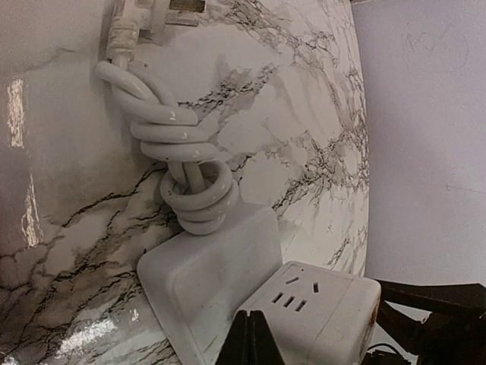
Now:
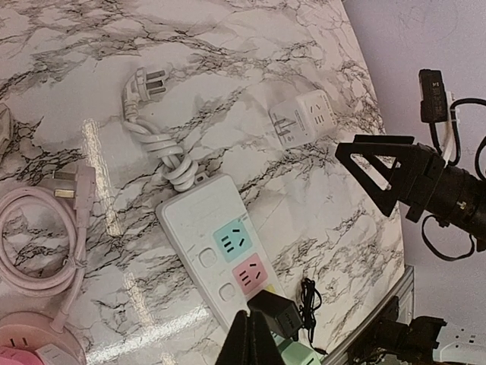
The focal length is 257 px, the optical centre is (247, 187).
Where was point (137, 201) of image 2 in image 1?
[96, 252]
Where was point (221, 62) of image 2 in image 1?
[255, 20]
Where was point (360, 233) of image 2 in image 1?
[343, 263]
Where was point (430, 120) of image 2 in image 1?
moved
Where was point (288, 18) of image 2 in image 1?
[316, 0]
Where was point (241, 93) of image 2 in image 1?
[272, 73]
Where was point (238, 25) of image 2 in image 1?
out of view
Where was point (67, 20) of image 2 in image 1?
out of view
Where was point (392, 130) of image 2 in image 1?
[372, 150]
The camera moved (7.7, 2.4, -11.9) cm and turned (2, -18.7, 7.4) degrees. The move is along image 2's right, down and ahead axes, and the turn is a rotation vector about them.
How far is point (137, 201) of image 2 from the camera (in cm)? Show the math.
Match in image 1: (96, 252)
Lens distortion: too large to triangulate
Estimated depth ≈ 22.5 cm
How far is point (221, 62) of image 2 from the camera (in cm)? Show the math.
Match in image 1: (255, 20)
Lens distortion: too large to triangulate
Estimated depth ≈ 28.6 cm
